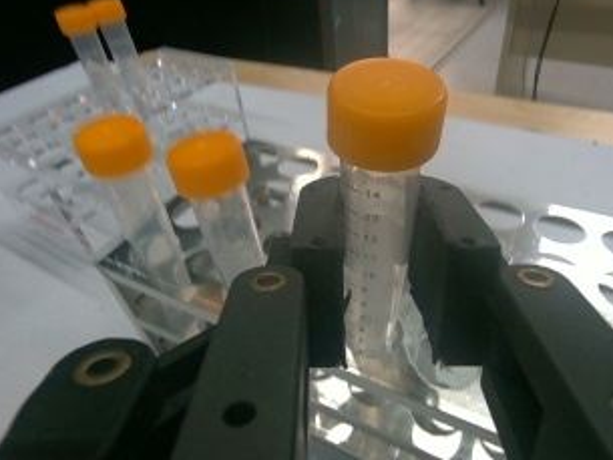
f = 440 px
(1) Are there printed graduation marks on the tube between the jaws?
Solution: Yes, it has numbered marks down its side.
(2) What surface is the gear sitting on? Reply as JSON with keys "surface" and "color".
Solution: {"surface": "tabletop", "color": "white"}
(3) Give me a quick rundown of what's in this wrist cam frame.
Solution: A dark gripper has its two jaws around a clear, graduated tube with a screw-on lid. More tubes of the same kind stand to the left, and there are a shiny metal rack with round holes and a clear plastic rack. It's all on a light tabletop.
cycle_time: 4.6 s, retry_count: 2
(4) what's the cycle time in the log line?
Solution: The cycle time is 4.6 s.
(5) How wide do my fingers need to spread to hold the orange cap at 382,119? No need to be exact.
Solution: about 2 centimeters
